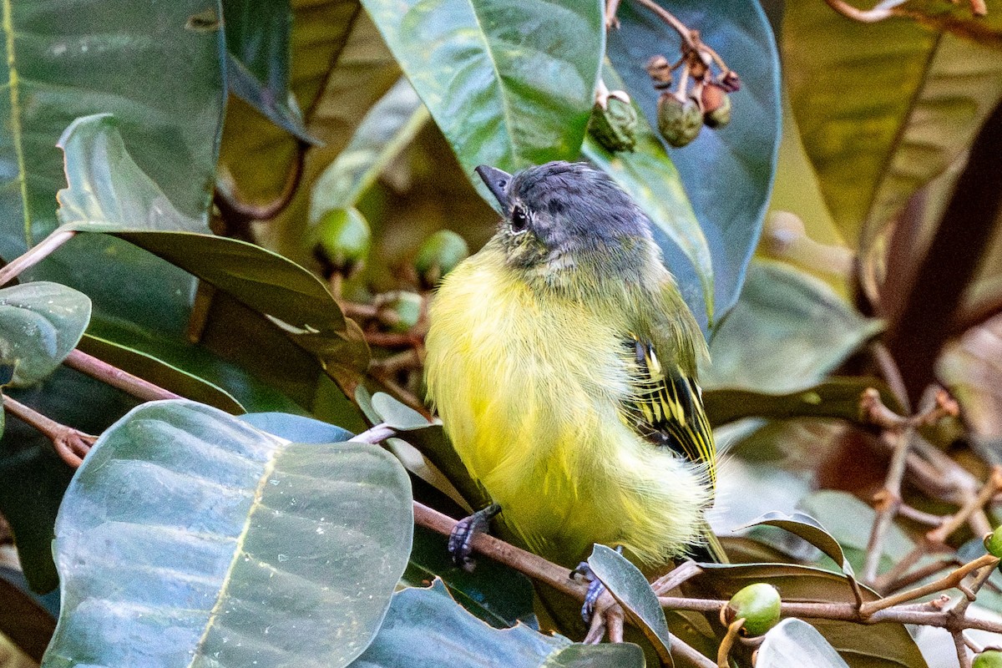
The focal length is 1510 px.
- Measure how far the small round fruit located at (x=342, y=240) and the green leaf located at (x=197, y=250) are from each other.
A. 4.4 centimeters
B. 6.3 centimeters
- B
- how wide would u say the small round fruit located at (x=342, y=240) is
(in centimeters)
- 0.8 centimeters
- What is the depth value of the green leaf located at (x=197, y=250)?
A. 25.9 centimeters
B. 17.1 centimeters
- B
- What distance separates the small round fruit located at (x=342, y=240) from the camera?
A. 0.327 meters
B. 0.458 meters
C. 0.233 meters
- C
